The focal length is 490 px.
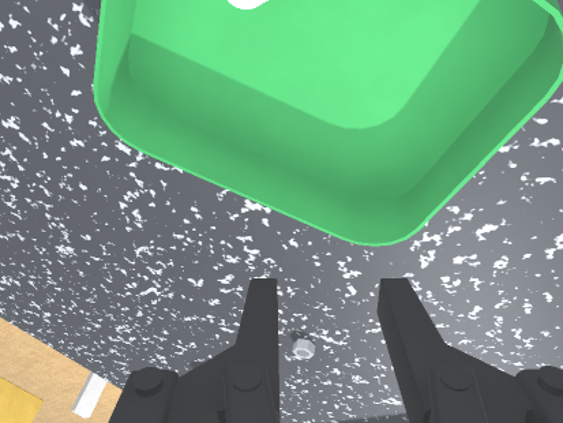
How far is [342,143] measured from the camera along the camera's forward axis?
306 millimetres

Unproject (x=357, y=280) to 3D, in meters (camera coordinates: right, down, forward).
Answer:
(0.063, 0.057, 0.406)

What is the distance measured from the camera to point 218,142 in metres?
0.32

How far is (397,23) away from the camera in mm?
245

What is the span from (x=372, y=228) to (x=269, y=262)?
0.415ft

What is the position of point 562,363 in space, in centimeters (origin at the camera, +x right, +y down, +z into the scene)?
(23.8, 12.9, 42.5)

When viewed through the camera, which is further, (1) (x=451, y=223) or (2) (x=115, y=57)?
(1) (x=451, y=223)

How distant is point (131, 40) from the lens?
0.28 metres

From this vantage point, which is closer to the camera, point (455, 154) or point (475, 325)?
point (455, 154)

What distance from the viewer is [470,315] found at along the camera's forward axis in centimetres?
40.7

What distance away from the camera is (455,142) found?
284 mm

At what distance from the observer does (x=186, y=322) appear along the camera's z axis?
0.53 m

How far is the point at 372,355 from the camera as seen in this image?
0.49 metres

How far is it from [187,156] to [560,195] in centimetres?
23.1

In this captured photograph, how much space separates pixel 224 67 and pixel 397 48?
0.10 m

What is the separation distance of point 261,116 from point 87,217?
8.33 inches

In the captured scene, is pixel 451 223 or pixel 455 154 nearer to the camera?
pixel 455 154

